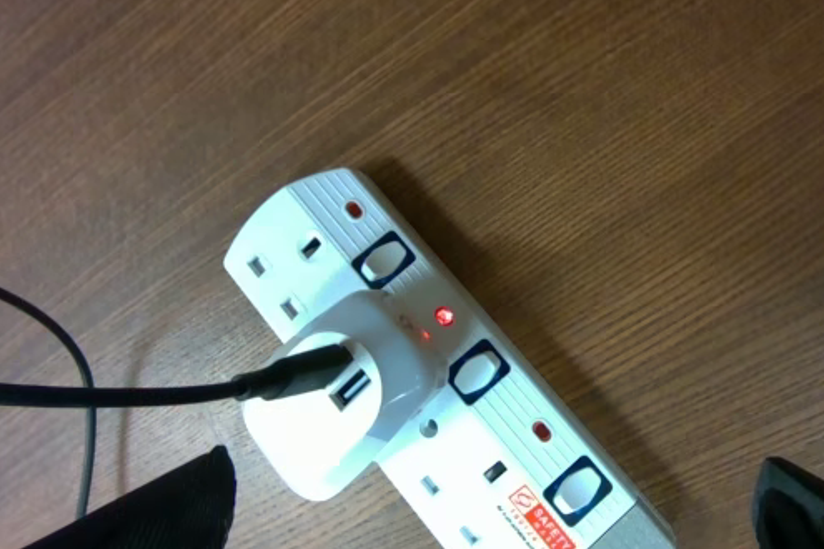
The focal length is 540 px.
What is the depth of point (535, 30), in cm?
20.9
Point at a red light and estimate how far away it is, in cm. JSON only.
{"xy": [445, 316], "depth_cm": 20.0}
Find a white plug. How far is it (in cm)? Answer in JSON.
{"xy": [323, 430], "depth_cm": 16.9}
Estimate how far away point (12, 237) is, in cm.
27.7
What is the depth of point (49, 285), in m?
0.272
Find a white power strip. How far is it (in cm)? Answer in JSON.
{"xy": [538, 516], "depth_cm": 18.8}
